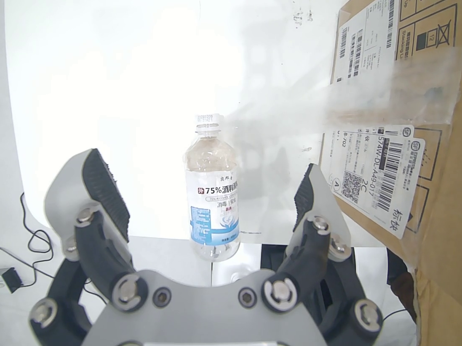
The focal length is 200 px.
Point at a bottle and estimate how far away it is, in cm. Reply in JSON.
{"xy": [211, 160], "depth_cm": 21.5}
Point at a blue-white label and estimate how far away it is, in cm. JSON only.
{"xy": [213, 205], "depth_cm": 21.7}
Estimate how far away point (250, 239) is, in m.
0.310
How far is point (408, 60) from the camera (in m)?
0.135
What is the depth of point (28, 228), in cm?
100.8
